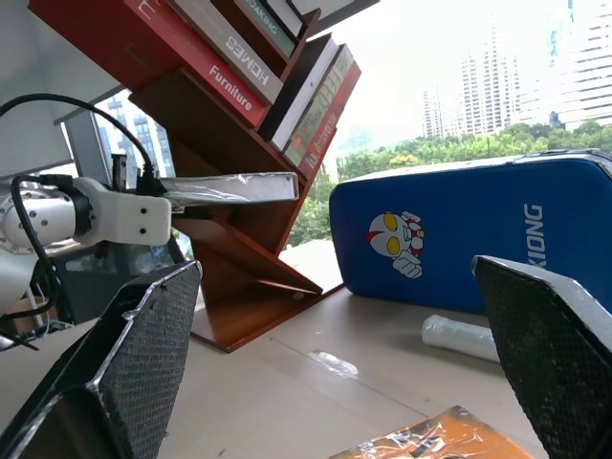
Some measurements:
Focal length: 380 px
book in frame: Yes.
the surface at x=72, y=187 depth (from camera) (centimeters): 32.7
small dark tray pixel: Small dark tray not found.
